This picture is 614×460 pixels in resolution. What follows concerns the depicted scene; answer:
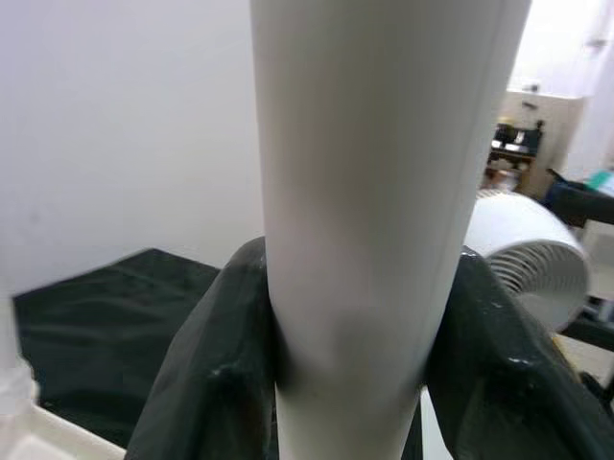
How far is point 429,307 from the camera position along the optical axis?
0.198 ft

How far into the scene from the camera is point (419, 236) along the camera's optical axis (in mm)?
54

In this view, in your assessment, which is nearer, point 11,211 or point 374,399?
point 374,399

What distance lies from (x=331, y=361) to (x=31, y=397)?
0.36m

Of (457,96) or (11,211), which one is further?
(11,211)

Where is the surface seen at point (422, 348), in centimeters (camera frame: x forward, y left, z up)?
(6.5, -1.9, -2.0)

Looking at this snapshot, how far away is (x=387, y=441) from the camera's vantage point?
7.7cm

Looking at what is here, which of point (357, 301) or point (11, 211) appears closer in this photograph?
point (357, 301)

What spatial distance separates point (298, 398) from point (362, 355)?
18 millimetres

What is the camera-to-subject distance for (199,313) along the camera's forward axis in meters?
0.06

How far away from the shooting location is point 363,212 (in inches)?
2.09

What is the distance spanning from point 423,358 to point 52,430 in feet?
1.21

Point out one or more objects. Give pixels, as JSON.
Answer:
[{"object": "white fan", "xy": [532, 255]}]

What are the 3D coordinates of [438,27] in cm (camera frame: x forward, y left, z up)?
(5.1, -1.7, 2.7)

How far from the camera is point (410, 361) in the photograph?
65 millimetres

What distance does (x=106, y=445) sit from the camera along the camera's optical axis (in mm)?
321

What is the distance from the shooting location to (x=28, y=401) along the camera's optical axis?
310mm

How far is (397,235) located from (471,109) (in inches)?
0.89
